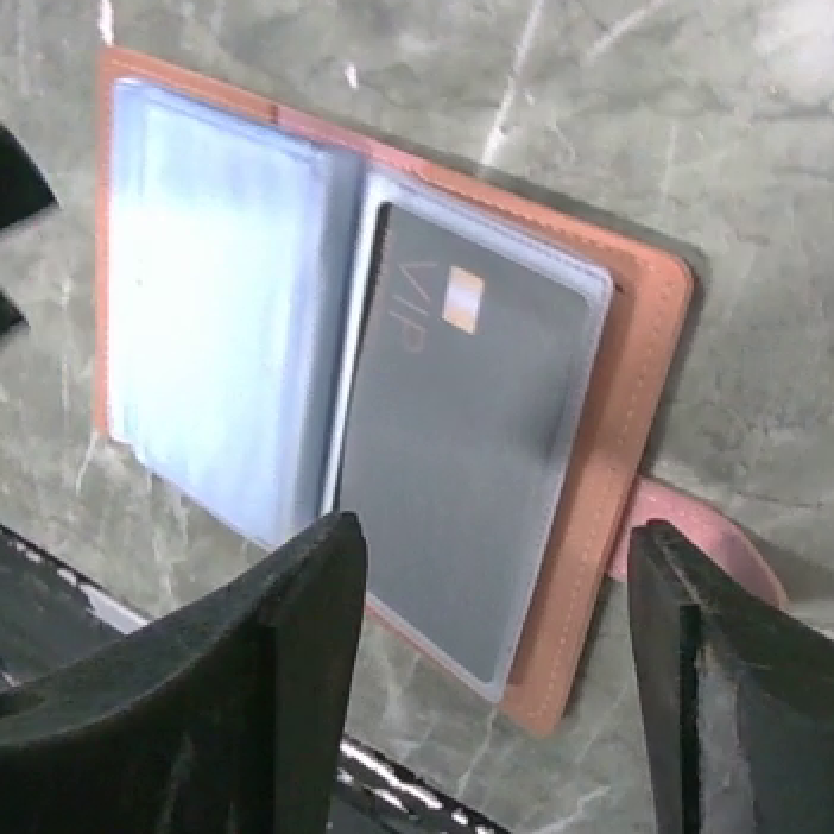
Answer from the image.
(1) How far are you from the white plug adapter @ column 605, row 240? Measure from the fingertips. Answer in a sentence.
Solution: I can't see the white plug adapter here.
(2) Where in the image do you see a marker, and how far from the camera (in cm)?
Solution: I can't spot any marker.
